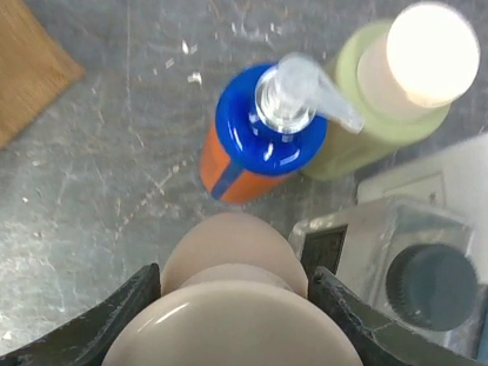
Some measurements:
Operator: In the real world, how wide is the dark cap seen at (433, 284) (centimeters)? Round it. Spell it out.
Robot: three centimetres
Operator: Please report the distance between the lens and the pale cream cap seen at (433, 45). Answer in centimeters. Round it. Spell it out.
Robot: twenty-one centimetres
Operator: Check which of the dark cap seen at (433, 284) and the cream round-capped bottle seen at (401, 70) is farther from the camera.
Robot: the cream round-capped bottle
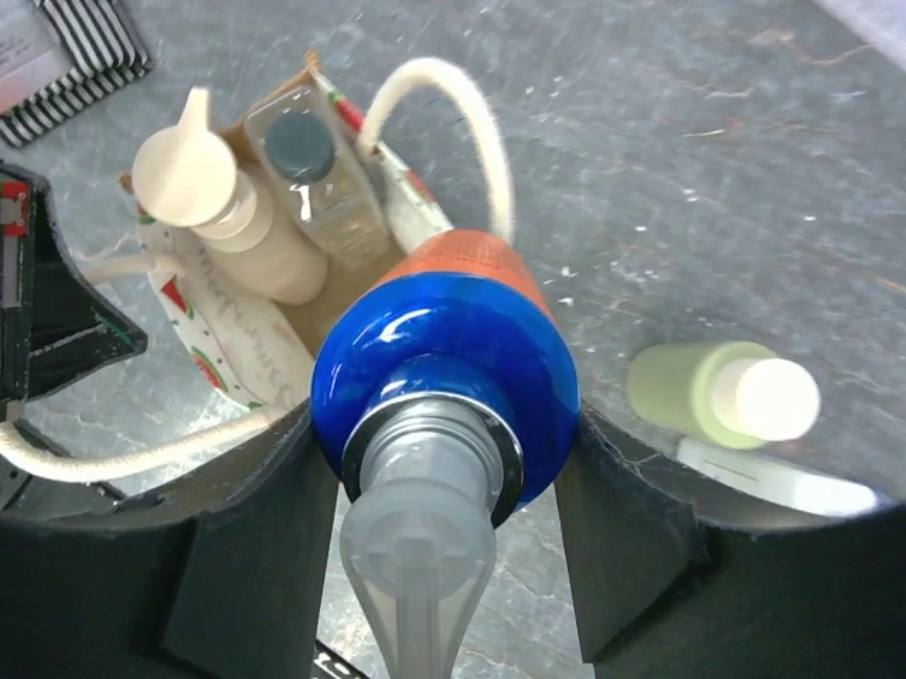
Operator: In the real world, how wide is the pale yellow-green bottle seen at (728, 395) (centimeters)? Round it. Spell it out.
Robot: seven centimetres
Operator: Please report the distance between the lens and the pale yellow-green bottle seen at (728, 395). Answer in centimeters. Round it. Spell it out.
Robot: thirty-two centimetres
